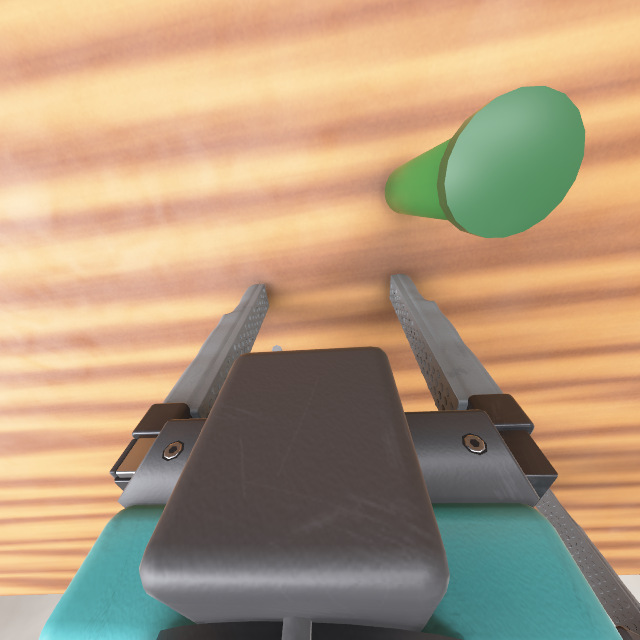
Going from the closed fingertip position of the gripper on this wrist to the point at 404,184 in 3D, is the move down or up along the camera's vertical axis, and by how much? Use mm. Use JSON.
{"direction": "up", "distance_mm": 38}

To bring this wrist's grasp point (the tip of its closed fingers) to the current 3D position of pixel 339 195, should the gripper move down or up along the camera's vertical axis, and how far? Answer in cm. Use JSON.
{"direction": "up", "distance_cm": 5.2}

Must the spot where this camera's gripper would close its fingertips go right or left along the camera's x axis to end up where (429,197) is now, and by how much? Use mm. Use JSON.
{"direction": "right", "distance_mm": 31}

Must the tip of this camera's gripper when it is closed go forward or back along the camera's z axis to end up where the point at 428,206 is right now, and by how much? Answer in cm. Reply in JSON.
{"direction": "back", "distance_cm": 7.9}

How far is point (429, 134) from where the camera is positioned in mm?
132

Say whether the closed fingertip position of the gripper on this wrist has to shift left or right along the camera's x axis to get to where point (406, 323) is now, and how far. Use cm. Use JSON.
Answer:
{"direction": "right", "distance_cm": 3.9}

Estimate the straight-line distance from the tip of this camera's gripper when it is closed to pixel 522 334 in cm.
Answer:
14.1

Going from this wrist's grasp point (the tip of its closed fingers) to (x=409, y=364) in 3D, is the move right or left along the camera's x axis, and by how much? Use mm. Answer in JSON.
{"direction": "right", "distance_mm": 63}

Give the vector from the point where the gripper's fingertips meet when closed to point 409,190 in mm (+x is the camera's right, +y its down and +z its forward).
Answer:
(31, -32, -67)

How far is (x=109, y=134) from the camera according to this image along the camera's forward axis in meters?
0.136

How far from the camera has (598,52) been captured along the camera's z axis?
4.62 inches

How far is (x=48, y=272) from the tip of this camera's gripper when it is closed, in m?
0.187

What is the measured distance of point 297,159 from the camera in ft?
0.455

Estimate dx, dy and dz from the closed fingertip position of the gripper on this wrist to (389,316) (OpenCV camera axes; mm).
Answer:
(43, 17, 8)

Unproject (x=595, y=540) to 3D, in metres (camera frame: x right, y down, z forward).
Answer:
(0.304, 0.244, 0.280)

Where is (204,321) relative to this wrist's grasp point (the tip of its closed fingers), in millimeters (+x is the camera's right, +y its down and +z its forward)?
(-88, 20, 14)

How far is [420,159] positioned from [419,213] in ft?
0.063

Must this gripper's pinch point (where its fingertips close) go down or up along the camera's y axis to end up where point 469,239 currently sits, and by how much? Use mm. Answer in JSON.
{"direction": "up", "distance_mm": 29}

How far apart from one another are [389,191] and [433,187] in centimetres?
6.1

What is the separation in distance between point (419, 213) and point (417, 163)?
18 mm
